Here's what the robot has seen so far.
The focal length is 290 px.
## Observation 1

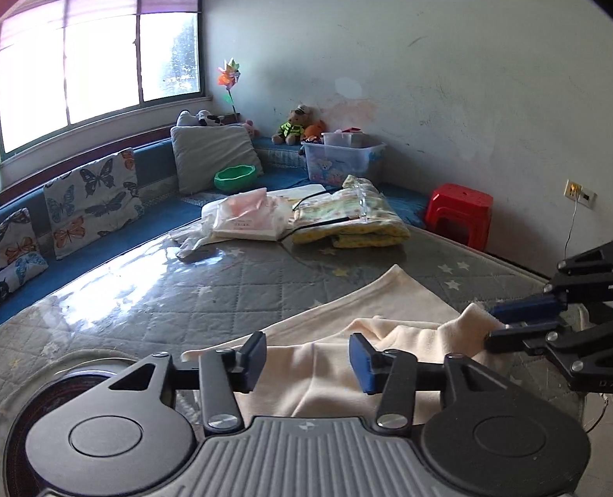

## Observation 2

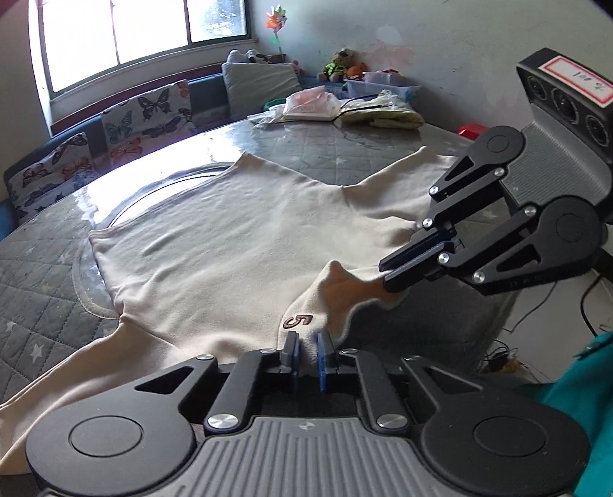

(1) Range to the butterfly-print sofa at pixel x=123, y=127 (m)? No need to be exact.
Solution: Roughly 1.4 m
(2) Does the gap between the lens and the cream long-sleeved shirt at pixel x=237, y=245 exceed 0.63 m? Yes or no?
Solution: No
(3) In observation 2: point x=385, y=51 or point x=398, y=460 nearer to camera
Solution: Point x=398, y=460
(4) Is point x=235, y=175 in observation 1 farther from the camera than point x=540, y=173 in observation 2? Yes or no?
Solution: Yes
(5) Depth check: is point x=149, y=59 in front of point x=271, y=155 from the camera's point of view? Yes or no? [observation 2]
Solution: No
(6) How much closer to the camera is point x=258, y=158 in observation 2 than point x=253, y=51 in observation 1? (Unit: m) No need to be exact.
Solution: 1.5 m
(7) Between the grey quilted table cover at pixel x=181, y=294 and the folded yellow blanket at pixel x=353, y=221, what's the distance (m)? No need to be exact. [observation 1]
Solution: Roughly 0.3 m
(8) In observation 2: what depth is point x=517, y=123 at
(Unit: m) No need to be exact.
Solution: Roughly 1.2 m
